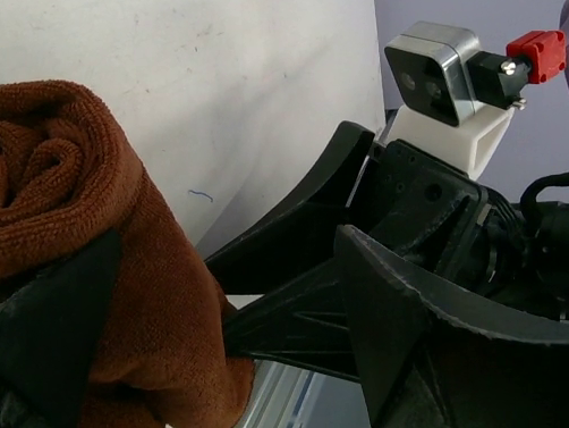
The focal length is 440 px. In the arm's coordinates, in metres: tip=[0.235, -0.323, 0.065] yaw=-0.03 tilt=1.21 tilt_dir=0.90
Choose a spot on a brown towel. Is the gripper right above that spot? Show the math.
Brown towel: at (9, 176)
Where the gripper would land: (99, 220)
Gap right in the image ≈ -0.060 m
Gap up in the image ≈ 0.019 m
Image right, in the arm's axes = (cos(yaw), sin(yaw)) = (cos(-0.03), sin(-0.03)) = (1.000, -0.030)
Image up, in the arm's axes = (-sin(yaw), cos(yaw)) = (0.030, 1.000)
Move = gap right · image right + gap up · image up = -0.060 · (1.000, -0.030) + 0.019 · (0.030, 1.000) = (-0.059, 0.021) m
Goal = tip + move = (0.235, -0.323) + (-0.059, 0.021) = (0.176, -0.302) m
Length of the move = √((-0.059)² + 0.021²) = 0.063 m
Lined up (within 0.02 m)? 0.063 ≥ 0.02, so no
